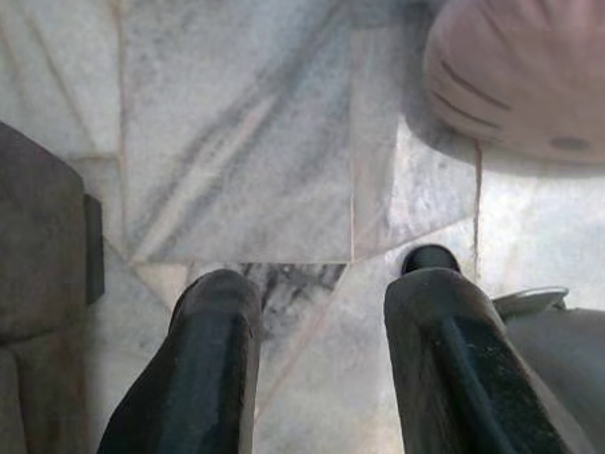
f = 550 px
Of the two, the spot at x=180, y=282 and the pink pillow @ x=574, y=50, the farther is the spot at x=180, y=282.
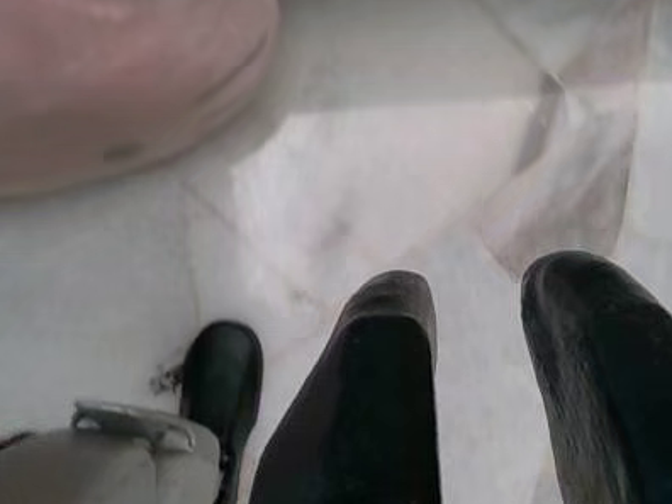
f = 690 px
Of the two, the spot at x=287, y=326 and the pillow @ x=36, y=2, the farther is the spot at x=287, y=326.
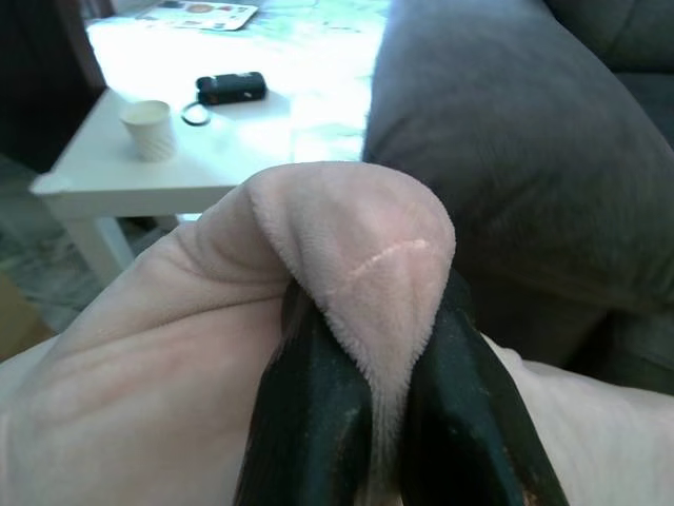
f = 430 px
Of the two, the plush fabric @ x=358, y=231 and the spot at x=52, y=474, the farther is the spot at x=52, y=474.
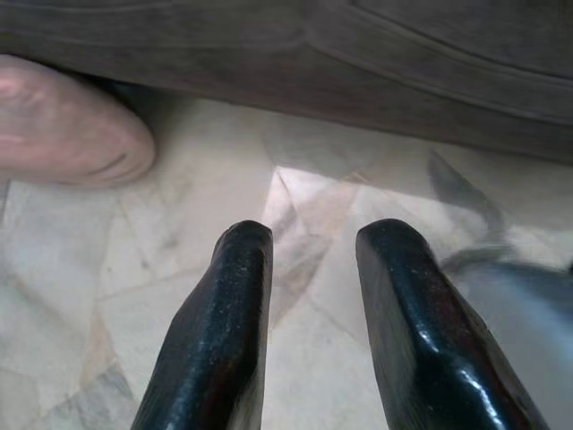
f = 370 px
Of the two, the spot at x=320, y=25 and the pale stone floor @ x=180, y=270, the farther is the pale stone floor @ x=180, y=270.
